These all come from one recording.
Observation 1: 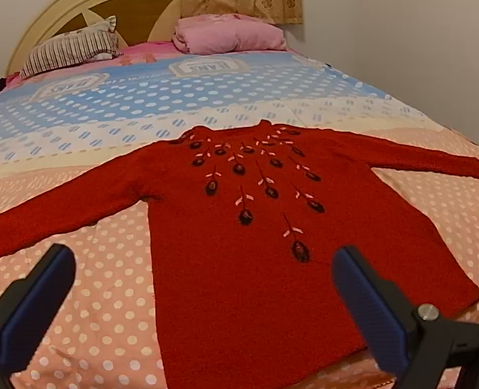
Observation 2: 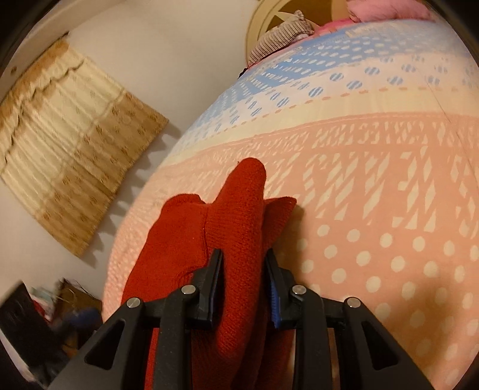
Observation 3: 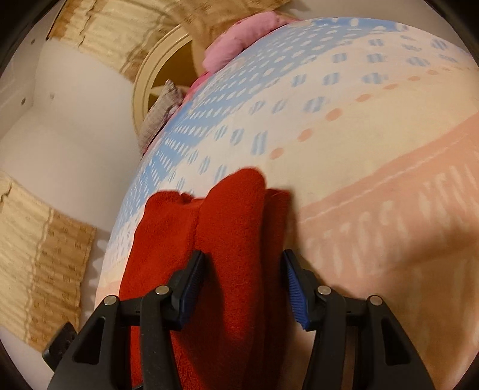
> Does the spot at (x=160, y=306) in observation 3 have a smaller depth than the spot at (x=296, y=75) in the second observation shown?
Yes.
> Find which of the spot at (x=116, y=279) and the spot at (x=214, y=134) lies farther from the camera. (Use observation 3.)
The spot at (x=116, y=279).
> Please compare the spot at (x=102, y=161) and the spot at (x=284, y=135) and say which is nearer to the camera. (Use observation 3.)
The spot at (x=284, y=135).
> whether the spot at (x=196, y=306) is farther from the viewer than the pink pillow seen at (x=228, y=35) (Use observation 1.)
No.
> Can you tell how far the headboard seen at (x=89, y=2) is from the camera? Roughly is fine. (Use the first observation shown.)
143 centimeters.
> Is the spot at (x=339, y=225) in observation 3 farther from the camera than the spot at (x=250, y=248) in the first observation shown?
No.
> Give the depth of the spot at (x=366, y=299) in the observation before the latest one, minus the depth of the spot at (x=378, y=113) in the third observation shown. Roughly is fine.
-2 centimeters.
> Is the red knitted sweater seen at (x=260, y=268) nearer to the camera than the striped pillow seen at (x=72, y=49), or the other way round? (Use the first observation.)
The red knitted sweater.
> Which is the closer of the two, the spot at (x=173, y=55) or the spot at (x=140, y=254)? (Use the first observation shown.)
The spot at (x=140, y=254).
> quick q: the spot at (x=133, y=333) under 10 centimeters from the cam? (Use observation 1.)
No.
